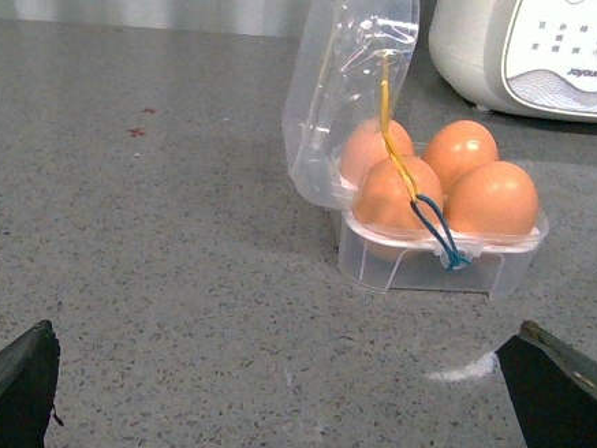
1. left/right distance from the fingertips to the box located at (396, 264)
I need it in centimetres.
7.0 cm right
